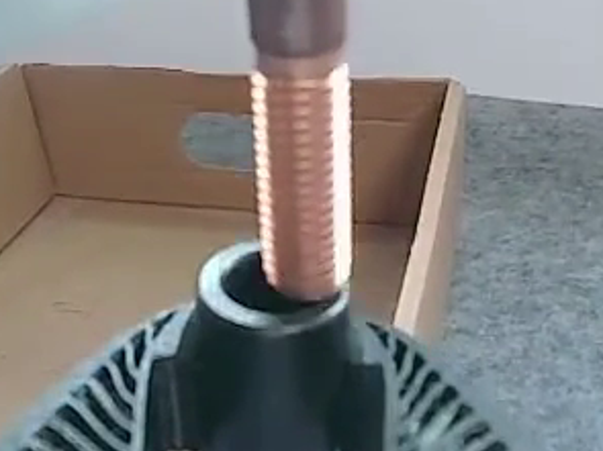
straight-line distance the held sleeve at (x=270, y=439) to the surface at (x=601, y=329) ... 9.4in
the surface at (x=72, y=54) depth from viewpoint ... 21.7in
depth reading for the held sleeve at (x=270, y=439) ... 4.5in
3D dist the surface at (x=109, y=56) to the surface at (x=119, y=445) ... 18.6in
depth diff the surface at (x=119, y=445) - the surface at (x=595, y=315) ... -9.2in
